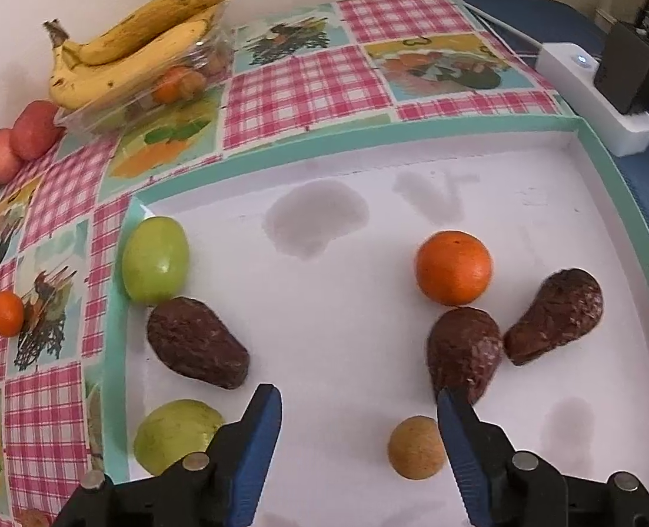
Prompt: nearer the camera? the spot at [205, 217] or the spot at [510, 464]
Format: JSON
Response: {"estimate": "spot at [510, 464]"}

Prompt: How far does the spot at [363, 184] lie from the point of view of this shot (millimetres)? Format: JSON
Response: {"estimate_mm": 207}

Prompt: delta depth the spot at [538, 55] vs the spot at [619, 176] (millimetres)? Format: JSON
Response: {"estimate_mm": 86}

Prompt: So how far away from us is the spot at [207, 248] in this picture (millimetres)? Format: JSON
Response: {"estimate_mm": 209}

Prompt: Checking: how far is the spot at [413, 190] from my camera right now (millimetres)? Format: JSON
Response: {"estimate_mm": 199}

